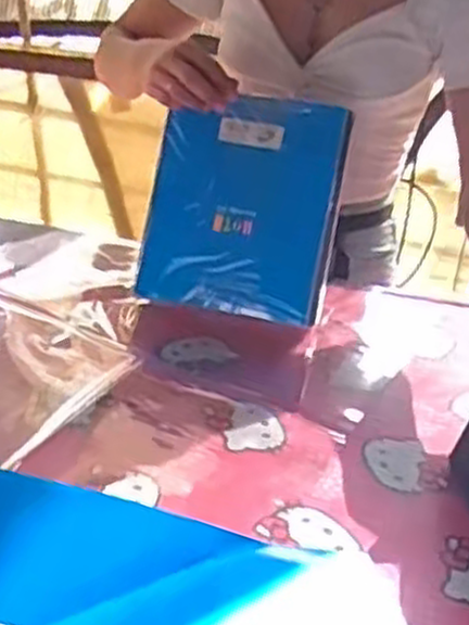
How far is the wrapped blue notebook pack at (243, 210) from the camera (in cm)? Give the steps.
Endpoints: (265, 97), (227, 314)
Real size ≈ 25.3 cm
Apparent size = sqrt((265 - 227)^2 + (314 - 97)^2) = 220 px
Focal length ≈ 860 px
Distance from the camera = focal length * real size / apparent size = 860 * 25.3 / 220 = 98.9 cm
